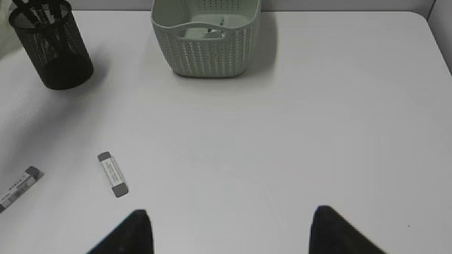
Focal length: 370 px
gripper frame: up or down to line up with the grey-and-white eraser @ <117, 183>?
Down
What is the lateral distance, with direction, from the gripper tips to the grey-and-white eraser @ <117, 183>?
Left by 12.6 centimeters
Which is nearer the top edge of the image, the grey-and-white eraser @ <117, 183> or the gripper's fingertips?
The grey-and-white eraser @ <117, 183>
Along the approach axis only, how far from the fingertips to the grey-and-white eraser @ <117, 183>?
Around 27.8 centimeters
